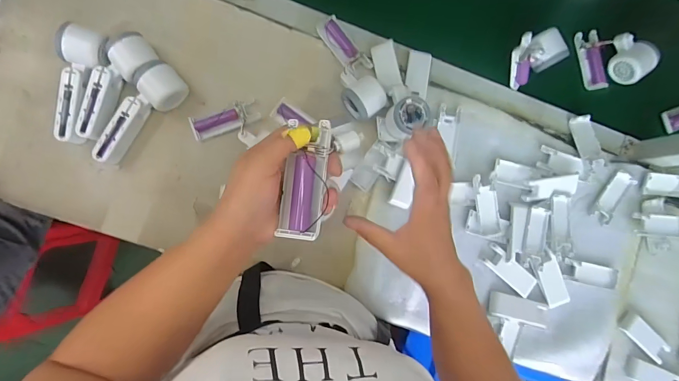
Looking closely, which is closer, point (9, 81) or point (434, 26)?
point (9, 81)

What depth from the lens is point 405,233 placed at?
331 millimetres

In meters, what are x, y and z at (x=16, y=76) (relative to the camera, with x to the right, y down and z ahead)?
(-0.479, -0.169, 0.543)

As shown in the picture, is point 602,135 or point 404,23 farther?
point 404,23

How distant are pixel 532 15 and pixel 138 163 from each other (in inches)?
32.74

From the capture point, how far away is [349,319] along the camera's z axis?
0.42 meters

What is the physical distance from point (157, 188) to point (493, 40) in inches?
31.70

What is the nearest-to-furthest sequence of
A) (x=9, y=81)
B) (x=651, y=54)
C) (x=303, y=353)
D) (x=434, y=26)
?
(x=303, y=353) → (x=9, y=81) → (x=651, y=54) → (x=434, y=26)

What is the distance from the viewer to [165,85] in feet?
1.75

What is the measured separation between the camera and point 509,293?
2.017 ft

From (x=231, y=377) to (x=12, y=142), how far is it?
1.805 ft

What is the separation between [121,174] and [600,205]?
803mm

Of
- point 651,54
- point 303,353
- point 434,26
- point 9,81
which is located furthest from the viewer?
point 434,26

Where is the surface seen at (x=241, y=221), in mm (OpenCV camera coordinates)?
(-80, 26, 299)

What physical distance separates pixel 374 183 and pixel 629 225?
46.4 cm

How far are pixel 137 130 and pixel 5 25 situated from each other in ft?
0.80

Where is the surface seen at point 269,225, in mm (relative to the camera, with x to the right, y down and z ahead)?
(-60, 30, 312)

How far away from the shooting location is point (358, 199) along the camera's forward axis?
59.8 centimetres

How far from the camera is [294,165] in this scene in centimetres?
31.9

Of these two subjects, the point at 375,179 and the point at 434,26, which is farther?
the point at 434,26

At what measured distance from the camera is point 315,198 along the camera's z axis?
0.32 m

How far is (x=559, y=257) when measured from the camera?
616 millimetres

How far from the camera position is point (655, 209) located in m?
0.64
